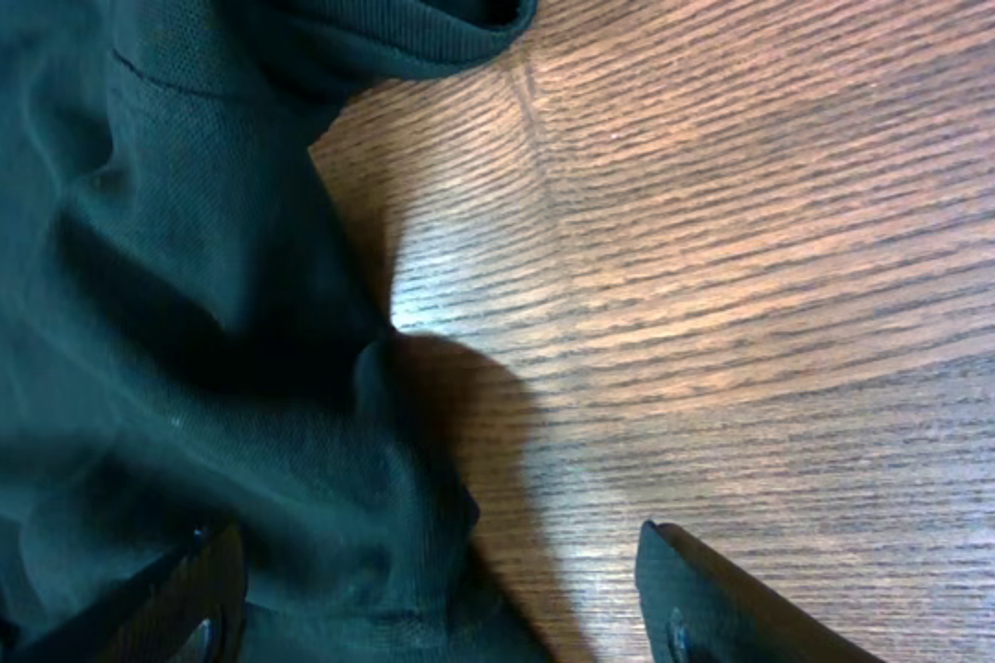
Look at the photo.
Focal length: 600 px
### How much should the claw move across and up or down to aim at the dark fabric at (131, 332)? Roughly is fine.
75 mm to the left / 13 mm up.

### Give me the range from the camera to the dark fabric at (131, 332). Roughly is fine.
138 mm.

